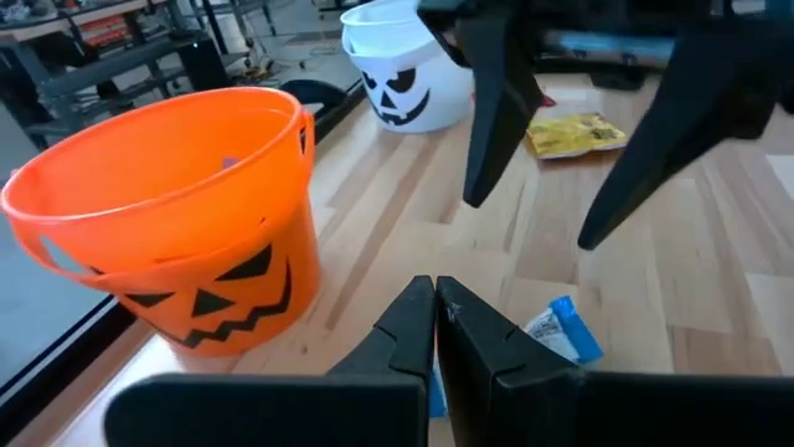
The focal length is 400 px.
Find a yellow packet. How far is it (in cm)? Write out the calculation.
Position in the image: (568, 135)
Opposite edges: (529, 142), (618, 128)
Apparent span = √((618 − 529)² + (142 − 128)²) = 90 px
Real span ≈ 8.5 cm
Depth = focal length × real span / apparent span = 400 × 8.5 / 90 = 37.8 cm
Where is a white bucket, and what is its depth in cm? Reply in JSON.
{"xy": [419, 87], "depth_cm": 40.0}
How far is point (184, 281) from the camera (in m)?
0.187
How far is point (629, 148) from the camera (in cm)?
13.9
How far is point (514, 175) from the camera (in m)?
0.346
